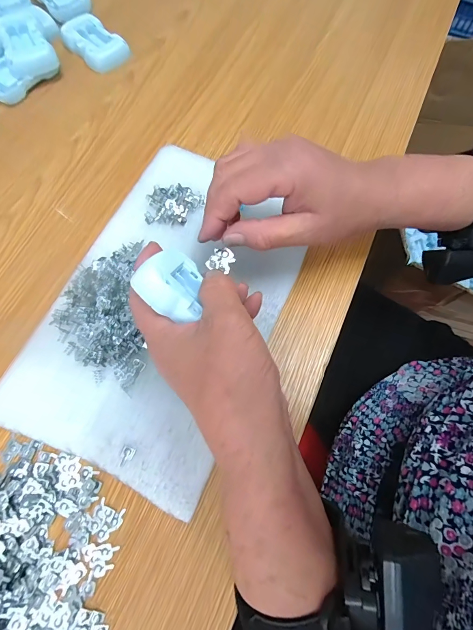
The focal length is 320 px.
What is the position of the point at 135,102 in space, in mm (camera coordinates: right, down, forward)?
(-117, -248, 381)

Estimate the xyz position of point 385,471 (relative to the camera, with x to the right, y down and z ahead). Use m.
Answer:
(0.136, 0.143, 0.295)

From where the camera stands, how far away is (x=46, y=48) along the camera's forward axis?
37.8 cm

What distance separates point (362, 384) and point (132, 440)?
352mm

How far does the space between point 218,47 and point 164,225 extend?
0.915ft

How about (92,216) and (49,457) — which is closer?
(49,457)

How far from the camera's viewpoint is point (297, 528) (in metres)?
0.163

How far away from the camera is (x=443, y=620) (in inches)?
7.11

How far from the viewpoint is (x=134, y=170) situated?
351 mm

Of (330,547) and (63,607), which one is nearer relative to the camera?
(330,547)

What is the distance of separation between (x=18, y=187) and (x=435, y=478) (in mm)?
461

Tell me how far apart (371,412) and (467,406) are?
0.107m

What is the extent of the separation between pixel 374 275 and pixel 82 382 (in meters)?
0.550

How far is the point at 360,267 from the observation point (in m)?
0.304

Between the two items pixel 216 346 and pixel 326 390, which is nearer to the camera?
pixel 216 346

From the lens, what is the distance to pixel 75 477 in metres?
0.251

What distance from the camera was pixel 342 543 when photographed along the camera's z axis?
18.4cm

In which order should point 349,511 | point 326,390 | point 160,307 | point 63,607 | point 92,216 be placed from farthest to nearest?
point 326,390
point 92,216
point 349,511
point 63,607
point 160,307

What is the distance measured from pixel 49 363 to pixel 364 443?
0.978 ft

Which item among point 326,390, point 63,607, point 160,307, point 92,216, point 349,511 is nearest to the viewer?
point 160,307

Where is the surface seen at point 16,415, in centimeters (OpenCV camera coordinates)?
(-17.3, 7.9, 25.8)

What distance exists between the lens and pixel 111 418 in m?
0.257

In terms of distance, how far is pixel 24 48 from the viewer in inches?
14.94
